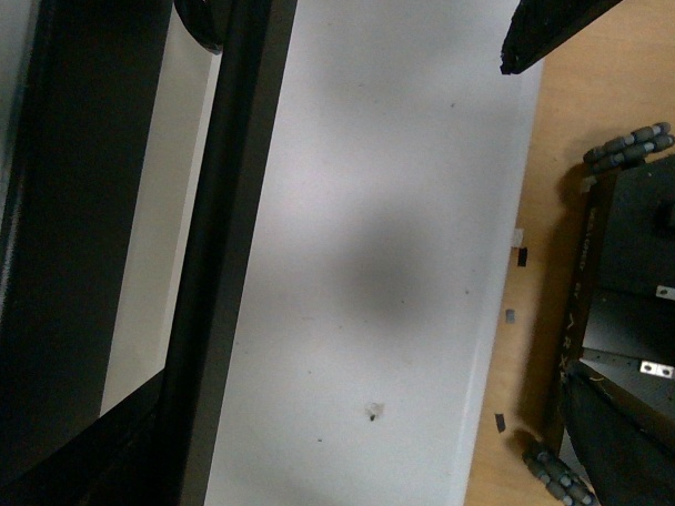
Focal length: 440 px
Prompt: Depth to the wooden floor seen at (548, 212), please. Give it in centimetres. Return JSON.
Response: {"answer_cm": 92.3}

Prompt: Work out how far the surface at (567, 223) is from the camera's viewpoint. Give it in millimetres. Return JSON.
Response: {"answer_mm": 916}

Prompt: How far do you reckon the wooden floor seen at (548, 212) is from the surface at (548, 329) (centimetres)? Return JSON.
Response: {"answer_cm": 24.4}

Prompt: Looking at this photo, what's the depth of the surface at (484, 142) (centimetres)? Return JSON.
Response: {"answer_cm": 22.5}

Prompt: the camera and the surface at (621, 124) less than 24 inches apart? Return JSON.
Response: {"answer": false}

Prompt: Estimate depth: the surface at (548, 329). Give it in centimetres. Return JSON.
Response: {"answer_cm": 92.1}

